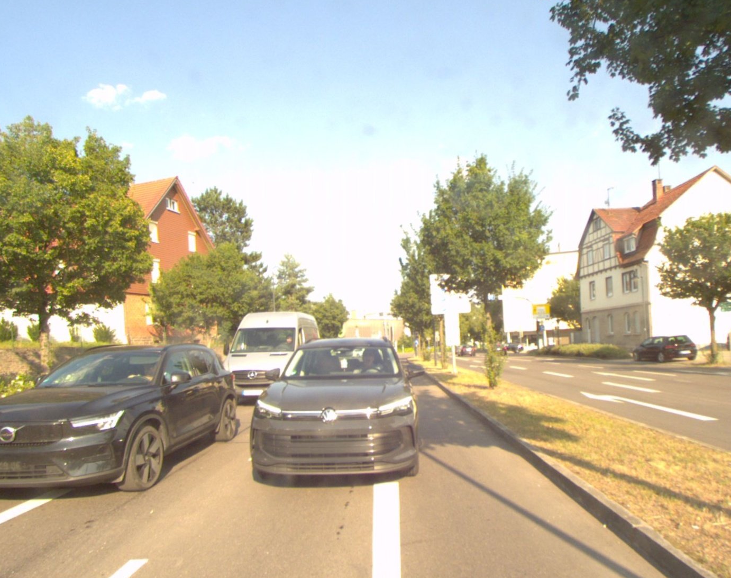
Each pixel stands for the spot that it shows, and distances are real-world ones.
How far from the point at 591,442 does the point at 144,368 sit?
6.28 metres

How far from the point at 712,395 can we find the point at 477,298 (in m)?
6.67

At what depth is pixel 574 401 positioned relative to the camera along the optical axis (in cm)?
1178

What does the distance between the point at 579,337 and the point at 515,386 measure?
1308 inches

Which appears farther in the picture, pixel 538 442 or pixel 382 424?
pixel 538 442

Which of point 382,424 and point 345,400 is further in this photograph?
point 345,400

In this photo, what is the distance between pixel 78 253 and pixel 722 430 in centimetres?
1777

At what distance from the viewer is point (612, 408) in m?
10.5

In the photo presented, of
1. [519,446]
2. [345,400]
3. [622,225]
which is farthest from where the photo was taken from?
[622,225]

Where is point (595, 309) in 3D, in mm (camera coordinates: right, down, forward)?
(19559, 1842, 40195)

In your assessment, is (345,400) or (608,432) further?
(608,432)

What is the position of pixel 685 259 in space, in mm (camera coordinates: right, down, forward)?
(15023, -1312, 22337)

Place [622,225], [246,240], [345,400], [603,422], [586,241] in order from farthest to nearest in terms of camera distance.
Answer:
[246,240], [586,241], [622,225], [603,422], [345,400]

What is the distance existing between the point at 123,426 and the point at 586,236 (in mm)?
43191

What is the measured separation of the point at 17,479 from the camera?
4.38 m

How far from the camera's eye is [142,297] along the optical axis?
34.1m

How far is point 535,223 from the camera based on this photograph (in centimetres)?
1289

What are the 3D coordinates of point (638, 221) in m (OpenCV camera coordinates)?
(20.88, -4.99, 36.88)

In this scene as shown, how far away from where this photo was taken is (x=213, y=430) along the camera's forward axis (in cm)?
721

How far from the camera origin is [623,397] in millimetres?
12349

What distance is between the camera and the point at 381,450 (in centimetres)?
448

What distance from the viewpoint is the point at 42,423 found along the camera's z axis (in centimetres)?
463

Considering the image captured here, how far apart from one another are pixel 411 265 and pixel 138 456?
19405 millimetres
